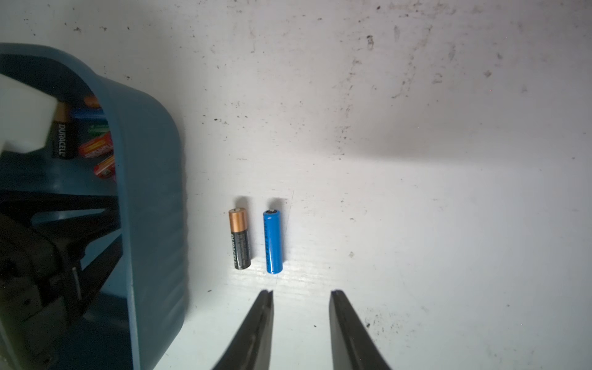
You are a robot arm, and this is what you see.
The fingertips would draw level with the black-and-copper battery at x=237, y=213 after a forward move of 7.7 centimetres.
The distance separating the bright blue battery at x=272, y=228 from the fingertips is 7.4 centimetres.
